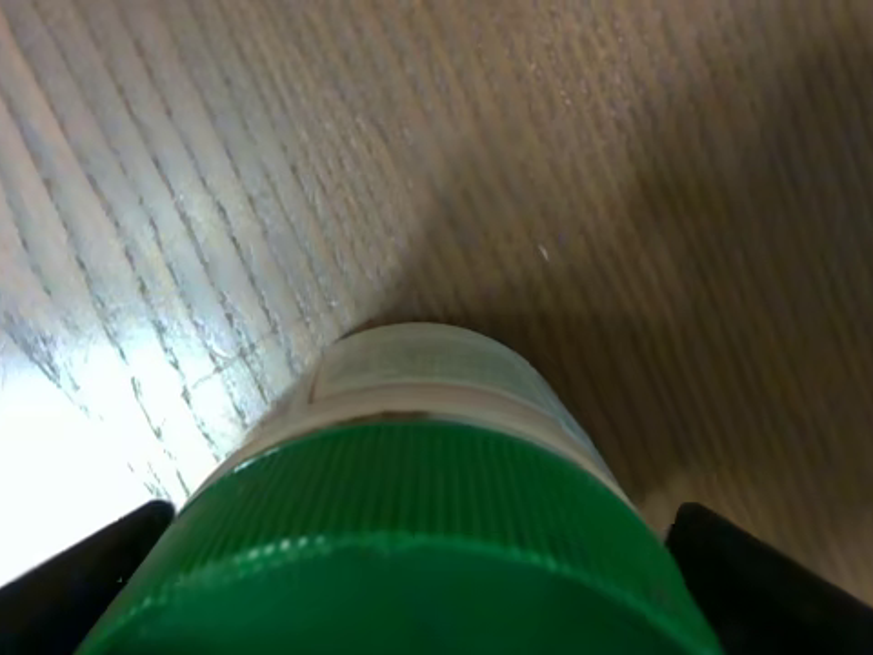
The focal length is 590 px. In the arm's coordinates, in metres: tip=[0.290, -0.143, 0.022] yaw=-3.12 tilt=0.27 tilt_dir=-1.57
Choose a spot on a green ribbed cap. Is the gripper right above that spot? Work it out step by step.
Green ribbed cap: pixel (413, 548)
Where the gripper would land: (411, 453)
Error right in the image ≈ 0.000 m
Error up in the image ≈ 0.021 m (as if seen from straight overhead; perspective puts the point's pixel below the landing spot)
Image right, in the arm's axes = (cos(yaw), sin(yaw)) = (cos(-3.12), sin(-3.12)) = (-1.000, -0.022)
Image up, in the arm's axes = (-sin(yaw), cos(yaw)) = (0.022, -1.000)
Move = error right × image right + error up × image up = 0.000 × (-1.000, -0.022) + 0.021 × (0.022, -1.000) = (0.000, -0.021) m
New position = tip + move = (0.290, -0.143) + (0.000, -0.021) = (0.290, -0.164) m
Distance to move = √(0.000² + (-0.021)²) = 0.021 m
Lined up (within 0.02 m)? 0.021 ≥ 0.02, so no
